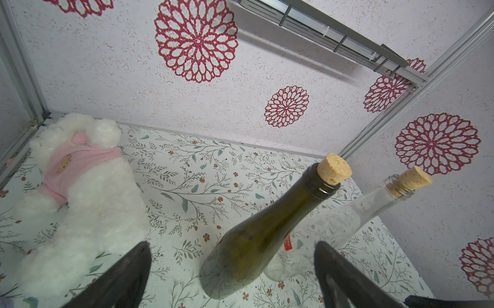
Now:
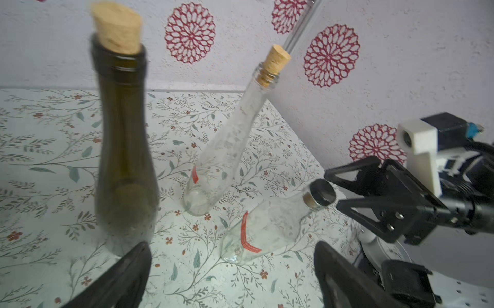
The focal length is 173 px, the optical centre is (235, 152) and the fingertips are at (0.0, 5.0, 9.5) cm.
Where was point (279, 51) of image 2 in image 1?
[420, 174]
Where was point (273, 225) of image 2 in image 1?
out of view
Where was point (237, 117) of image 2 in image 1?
[356, 210]
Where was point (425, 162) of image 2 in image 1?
out of view
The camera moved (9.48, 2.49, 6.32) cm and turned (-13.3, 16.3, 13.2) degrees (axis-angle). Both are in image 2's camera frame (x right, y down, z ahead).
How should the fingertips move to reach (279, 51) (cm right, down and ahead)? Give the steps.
Same point in image 1: (420, 174)
Lens distortion: small
With the camera's turn undone = (420, 174) rotated by (13.3, -16.3, -13.2) degrees = (336, 103)
Parallax in x = 336 - 279 = 57 px
Pixels from centre = 336 - 235 = 101 px
Depth = (focal length * move right - pixels from centre * move ahead) / parallax = (173 * 9.48 - 101 * 6.32) / 57 = (1640.04 - 638.32) / 57 = 1001.72 / 57 = 17.6 cm
Right of the camera ~ 4.5 cm
Down from the camera ~ -9.7 cm
Offset = (right, down, depth) - fingertips = (4.5, -9.7, 17.6) - (0.0, 5.0, 9.5) = (4.5, -14.7, 8.1) cm
Would closing now pinch that exact spot? no
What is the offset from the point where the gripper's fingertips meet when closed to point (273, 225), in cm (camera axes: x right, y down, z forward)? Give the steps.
Same point in image 1: out of view, so can't triangulate
Depth by eye ~ 24.8 cm
Right of the camera ~ 5.5 cm
Down from the camera ~ 10.0 cm
Offset = (right, down, depth) - fingertips = (5.5, 10.0, 24.8) - (0.0, 5.0, 9.5) = (5.5, 5.0, 15.3) cm
Would closing now pinch that exact spot? no
